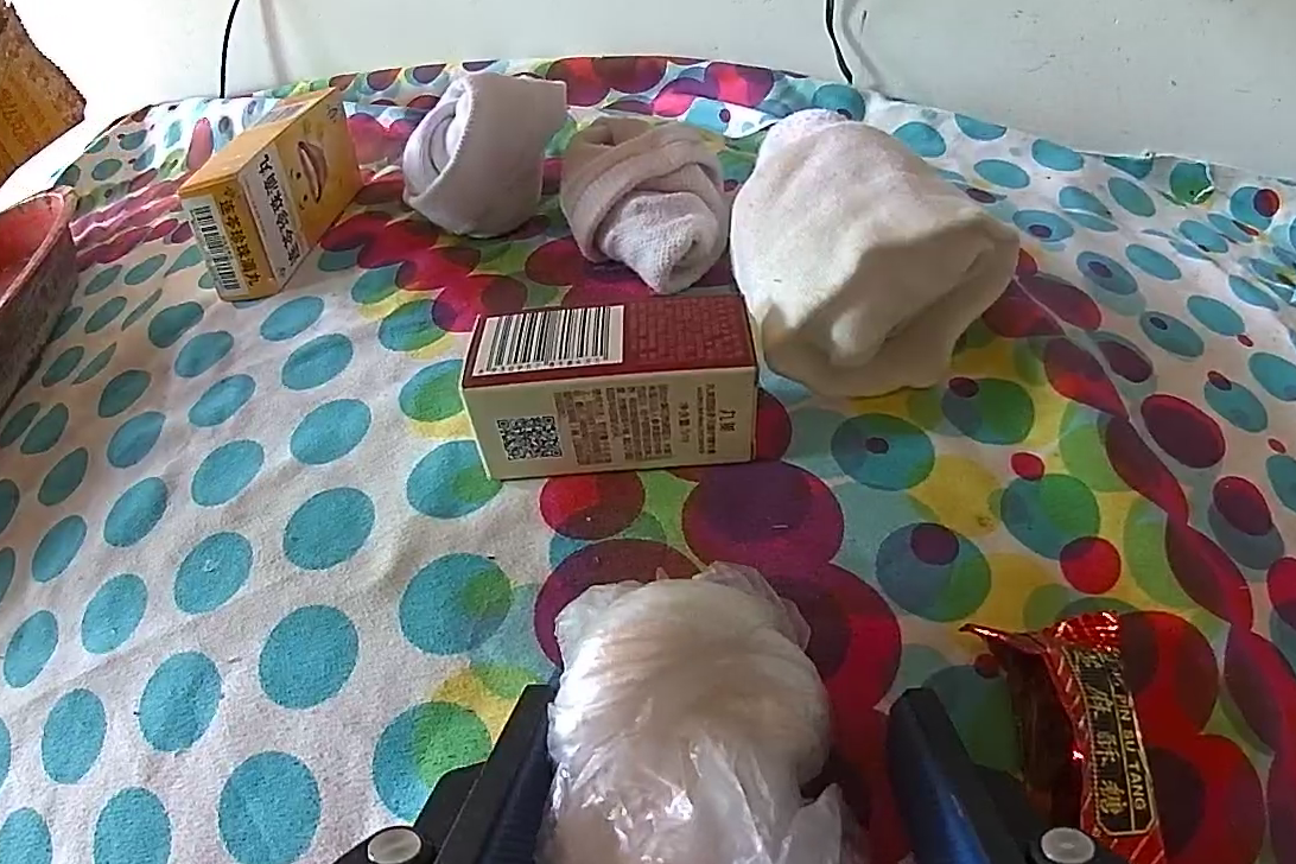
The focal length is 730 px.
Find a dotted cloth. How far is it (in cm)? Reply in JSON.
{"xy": [226, 591], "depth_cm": 14.3}
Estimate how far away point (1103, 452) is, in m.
0.156
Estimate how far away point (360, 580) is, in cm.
14.6
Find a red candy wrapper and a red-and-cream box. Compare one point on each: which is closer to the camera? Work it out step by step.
Red candy wrapper: at (1082, 745), depth ≈ 10.4 cm
Red-and-cream box: at (647, 381), depth ≈ 14.5 cm
Comparison: 10.4 < 14.5
Closer to the camera: red candy wrapper
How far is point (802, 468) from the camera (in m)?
0.166
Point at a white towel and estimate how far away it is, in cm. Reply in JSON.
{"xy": [864, 264], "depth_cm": 14.7}
